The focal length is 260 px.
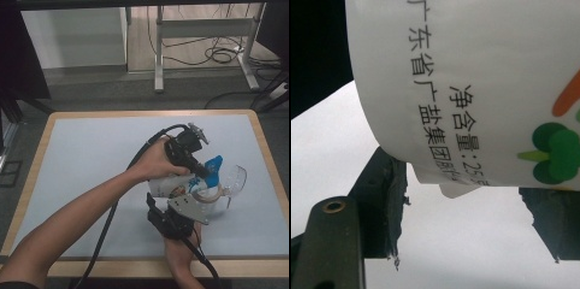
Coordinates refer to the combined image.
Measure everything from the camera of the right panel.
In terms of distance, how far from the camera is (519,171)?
6.6 centimetres

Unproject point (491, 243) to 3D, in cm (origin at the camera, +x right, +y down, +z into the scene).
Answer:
(4.1, 7.2, 18.9)

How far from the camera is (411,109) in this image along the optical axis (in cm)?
6.2

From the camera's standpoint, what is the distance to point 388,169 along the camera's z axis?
83mm

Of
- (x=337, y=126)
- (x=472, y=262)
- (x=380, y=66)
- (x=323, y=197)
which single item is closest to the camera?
(x=380, y=66)

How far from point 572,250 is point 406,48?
0.072m

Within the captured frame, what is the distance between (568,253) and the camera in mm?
76

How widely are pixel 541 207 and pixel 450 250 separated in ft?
0.408

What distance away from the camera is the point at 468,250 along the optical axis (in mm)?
188

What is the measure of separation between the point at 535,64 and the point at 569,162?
0.025 meters

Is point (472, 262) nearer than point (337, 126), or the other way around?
point (472, 262)

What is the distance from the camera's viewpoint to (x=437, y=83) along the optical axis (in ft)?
0.189

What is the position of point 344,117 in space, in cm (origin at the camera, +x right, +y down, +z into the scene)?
(-14.3, -4.3, 41.5)

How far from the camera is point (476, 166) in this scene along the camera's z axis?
0.222ft

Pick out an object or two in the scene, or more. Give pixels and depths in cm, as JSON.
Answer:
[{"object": "white round salt container", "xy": [522, 91], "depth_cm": 5.4}]

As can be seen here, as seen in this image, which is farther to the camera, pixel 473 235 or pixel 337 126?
pixel 337 126

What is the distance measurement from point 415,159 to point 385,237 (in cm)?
2.5

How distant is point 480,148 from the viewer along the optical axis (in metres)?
0.063
